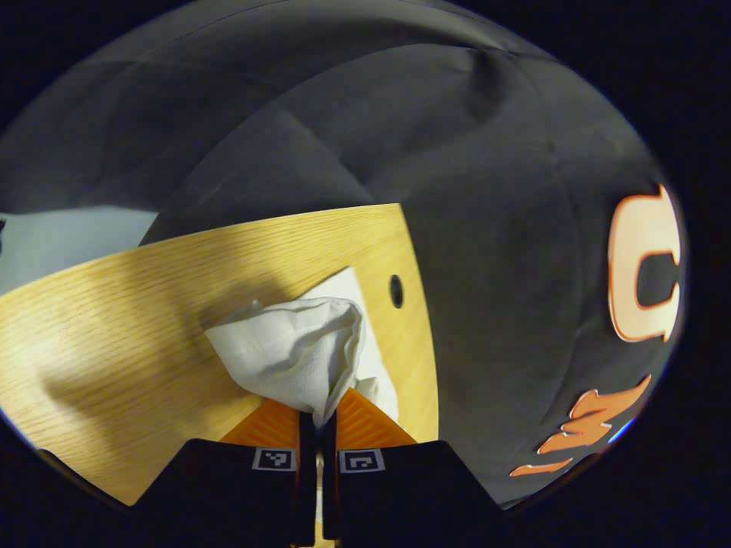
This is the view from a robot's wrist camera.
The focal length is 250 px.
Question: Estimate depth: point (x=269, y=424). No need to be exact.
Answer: 8cm or so.

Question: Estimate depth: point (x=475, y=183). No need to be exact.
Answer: 35cm or so.

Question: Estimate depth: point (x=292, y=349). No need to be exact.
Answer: 12cm or so.

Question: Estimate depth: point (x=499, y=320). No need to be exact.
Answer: 42cm or so.

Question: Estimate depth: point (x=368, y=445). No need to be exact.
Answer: 7cm or so.

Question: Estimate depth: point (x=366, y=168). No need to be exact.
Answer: 38cm or so.

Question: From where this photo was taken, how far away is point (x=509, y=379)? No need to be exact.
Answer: Close to 43cm.

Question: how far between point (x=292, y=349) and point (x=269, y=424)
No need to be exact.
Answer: Roughly 5cm.

